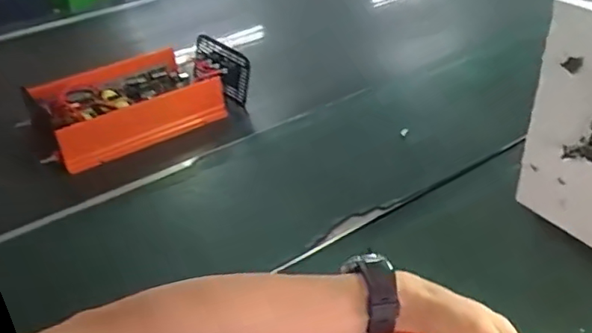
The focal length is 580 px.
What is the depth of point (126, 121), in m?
1.00
